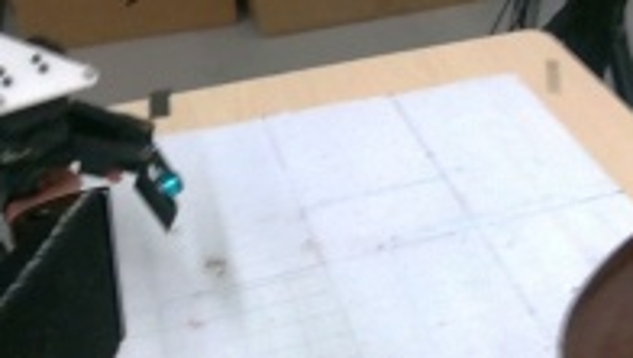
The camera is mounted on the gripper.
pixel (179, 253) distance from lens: 0.54 m
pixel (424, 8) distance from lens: 2.13 m
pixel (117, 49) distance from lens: 2.02 m
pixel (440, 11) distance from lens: 2.12 m
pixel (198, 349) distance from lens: 0.47 m
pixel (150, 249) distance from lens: 0.54 m
